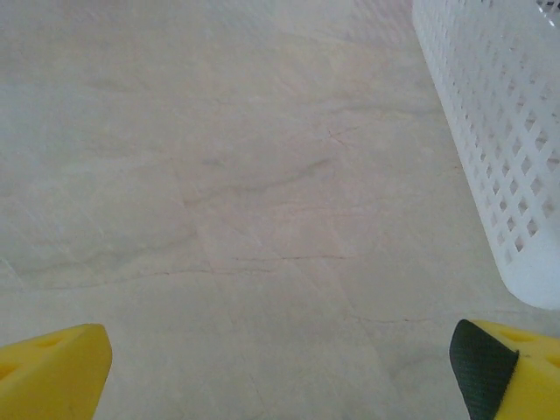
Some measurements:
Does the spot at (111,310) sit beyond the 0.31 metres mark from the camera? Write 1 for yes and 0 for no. 0
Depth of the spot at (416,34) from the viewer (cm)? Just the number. 30.1
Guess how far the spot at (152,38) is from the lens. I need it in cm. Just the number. 29.7
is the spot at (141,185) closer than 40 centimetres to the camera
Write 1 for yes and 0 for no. 1
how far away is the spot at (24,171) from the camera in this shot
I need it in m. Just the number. 0.209
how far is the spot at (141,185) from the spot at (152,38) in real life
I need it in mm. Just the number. 166
